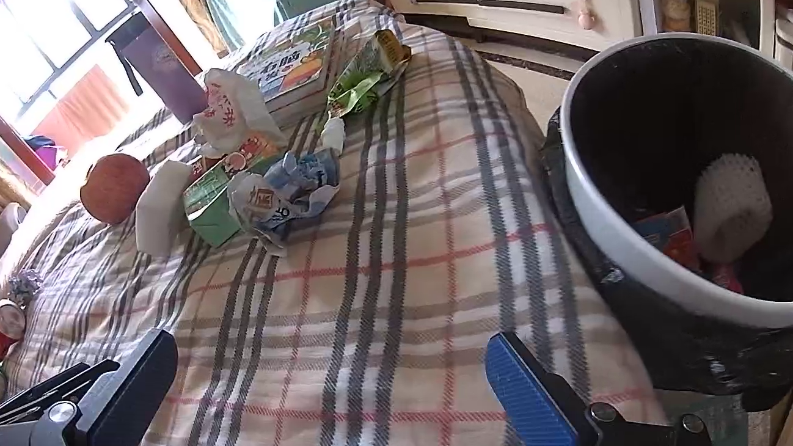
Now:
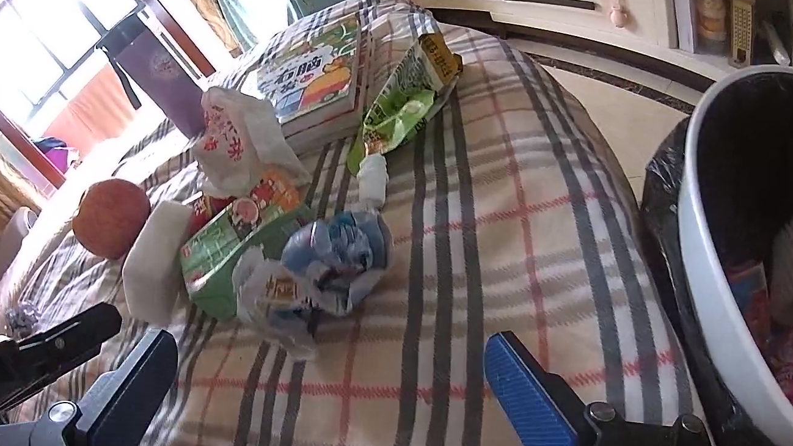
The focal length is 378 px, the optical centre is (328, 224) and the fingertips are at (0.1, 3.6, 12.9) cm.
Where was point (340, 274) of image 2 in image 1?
[305, 191]
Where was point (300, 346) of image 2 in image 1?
[275, 244]
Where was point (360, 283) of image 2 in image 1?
[318, 195]
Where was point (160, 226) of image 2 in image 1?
[165, 178]
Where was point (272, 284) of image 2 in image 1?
[254, 192]
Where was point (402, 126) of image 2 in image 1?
[355, 96]
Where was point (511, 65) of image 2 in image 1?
[450, 53]
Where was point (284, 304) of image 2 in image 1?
[263, 213]
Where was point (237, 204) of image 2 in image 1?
[229, 158]
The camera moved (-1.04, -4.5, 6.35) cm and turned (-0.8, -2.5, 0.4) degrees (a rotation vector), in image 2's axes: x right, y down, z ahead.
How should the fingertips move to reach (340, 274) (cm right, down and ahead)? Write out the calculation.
In image 1: (305, 191)
Lens distortion: small
With the camera's turn undone = (305, 191) rotated by (0.8, 2.5, -0.4) degrees = (321, 186)
Disparity in y = 186 - 274 = -88 px
Pixels from centre = 186 - 224 = -38 px
Depth = (focal length * move down - pixels from centre * move ahead) / disparity = (378 * (-4.5) - (-38) * 6.35) / (-88) = (-1701 - (-241.3)) / (-88) = -1459.7 / (-88) = 16.6 cm
Right of the camera = (x - centre x) * depth / focal length = (340 - 328) * 16.6 / 378 = 0.5 cm
Down from the camera = (y - centre y) * depth / focal length = (274 - 224) * 16.6 / 378 = 2.2 cm
Offset = (right, down, depth) - fingertips = (0.5, 2.2, 16.6) - (0.1, 3.6, 12.9) = (0.4, -1.4, 3.7) cm
Between the fingers? no
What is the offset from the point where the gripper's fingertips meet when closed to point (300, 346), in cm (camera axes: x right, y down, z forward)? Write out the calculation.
In image 1: (275, 244)
Lens distortion: small
With the camera's turn undone = (275, 244) rotated by (0.8, 2.5, -0.4) degrees = (292, 239)
Disparity in y = 239 - 346 = -107 px
Pixels from centre = 239 - 224 = 15 px
Depth = (focal length * move down - pixels from centre * move ahead) / disparity = (378 * (-4.5) - 15 * 6.35) / (-107) = (-1701 - 95.25) / (-107) = -1796.25 / (-107) = 16.8 cm
Right of the camera ≈ -1.3 cm
Down from the camera ≈ 5.6 cm
Offset = (right, down, depth) - fingertips = (-1.3, 5.6, 16.8) - (0.1, 3.6, 12.9) = (-1.4, 2.0, 3.9) cm
Between the fingers? no
